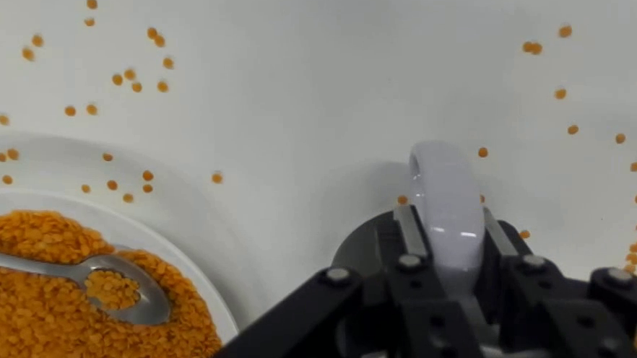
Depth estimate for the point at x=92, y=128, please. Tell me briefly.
22.6 cm or so.
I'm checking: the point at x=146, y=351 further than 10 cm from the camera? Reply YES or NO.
YES
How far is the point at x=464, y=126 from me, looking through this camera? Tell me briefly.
About 20.9 cm from the camera.
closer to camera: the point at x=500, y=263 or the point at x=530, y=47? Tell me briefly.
That would be the point at x=500, y=263.
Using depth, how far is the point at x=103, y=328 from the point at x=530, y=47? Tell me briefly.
The distance is about 23.6 cm.
